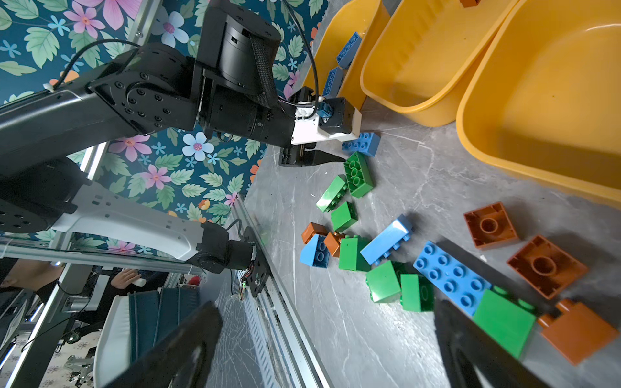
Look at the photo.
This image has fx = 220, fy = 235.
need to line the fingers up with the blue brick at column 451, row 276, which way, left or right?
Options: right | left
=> right
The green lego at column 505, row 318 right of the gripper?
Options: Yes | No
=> Yes
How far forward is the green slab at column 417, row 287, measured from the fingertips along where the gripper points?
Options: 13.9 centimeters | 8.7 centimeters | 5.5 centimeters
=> 8.7 centimeters
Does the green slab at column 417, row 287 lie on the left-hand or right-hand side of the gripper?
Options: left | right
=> right
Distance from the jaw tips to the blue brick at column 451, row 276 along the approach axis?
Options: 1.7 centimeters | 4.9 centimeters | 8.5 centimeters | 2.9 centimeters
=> 8.5 centimeters
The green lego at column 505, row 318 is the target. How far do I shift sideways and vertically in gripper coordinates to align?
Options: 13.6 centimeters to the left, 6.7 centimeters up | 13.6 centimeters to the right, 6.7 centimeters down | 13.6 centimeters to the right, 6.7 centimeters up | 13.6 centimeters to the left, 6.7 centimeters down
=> 13.6 centimeters to the right, 6.7 centimeters down
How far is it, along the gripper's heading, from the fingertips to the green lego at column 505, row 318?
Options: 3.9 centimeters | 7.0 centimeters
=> 3.9 centimeters
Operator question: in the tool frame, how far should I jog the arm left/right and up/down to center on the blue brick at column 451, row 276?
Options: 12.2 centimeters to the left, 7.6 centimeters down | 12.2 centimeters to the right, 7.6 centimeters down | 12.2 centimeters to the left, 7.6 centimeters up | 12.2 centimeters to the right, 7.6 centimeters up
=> 12.2 centimeters to the right, 7.6 centimeters down
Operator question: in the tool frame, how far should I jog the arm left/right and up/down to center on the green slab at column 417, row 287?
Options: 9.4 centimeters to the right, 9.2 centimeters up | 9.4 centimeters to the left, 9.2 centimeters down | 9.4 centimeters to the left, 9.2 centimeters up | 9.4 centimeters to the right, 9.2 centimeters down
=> 9.4 centimeters to the right, 9.2 centimeters down
